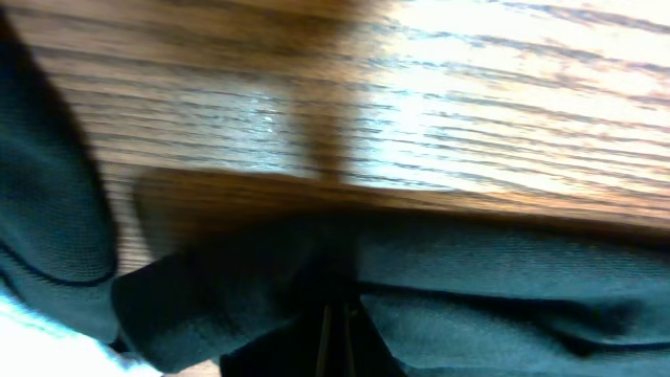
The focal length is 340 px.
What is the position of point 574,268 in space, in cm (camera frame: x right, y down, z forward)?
(6.5, 2.2, 9.2)

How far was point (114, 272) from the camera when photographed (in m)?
0.092

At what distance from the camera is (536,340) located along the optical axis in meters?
0.112

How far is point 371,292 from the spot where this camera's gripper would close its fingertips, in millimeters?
12

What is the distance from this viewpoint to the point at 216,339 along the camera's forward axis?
0.316 ft

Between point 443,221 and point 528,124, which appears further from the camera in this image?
point 443,221

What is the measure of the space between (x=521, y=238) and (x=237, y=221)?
75mm

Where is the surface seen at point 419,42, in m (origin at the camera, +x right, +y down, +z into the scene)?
(0.014, -0.024, 0.055)

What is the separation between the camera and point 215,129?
0.223 ft

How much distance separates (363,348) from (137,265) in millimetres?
81

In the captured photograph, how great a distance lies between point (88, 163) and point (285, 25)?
5.3cm

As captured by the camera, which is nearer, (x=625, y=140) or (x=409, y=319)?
(x=625, y=140)

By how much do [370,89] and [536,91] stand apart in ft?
0.100

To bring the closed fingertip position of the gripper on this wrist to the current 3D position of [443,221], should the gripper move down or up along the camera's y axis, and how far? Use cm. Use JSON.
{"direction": "up", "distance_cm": 2.5}

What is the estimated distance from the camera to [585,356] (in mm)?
121

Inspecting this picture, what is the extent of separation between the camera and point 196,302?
9.0 centimetres

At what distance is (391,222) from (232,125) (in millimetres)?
45

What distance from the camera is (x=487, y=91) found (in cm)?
6.2

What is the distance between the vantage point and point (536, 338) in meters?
0.112

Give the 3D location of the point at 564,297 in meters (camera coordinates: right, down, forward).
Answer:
(0.069, 0.033, 0.101)

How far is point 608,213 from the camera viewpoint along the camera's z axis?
0.088 metres

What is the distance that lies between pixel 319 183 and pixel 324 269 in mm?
25

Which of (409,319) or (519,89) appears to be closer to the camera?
(519,89)

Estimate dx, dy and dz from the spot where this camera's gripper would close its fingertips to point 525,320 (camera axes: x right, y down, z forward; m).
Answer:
(0.062, 0.009, 0.014)

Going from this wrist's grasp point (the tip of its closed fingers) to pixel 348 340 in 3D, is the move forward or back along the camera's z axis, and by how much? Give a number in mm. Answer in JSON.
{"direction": "back", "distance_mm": 29}
